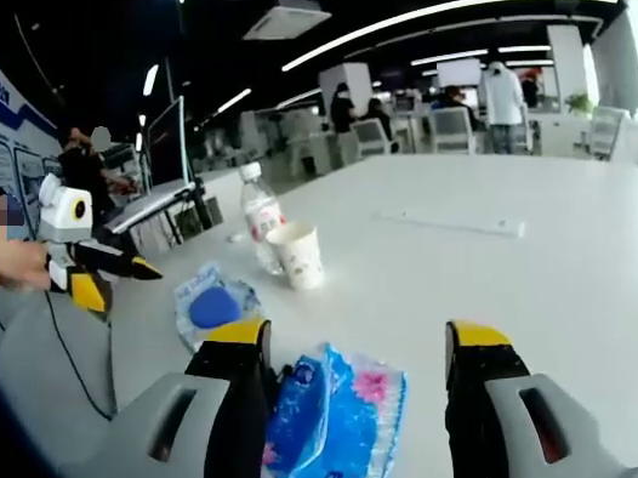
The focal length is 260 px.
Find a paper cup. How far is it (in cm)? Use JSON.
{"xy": [306, 268], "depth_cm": 33.0}
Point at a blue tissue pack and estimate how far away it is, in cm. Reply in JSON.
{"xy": [332, 428], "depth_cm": 13.5}
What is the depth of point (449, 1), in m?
2.68
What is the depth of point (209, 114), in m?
4.30
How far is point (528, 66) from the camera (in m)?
3.81
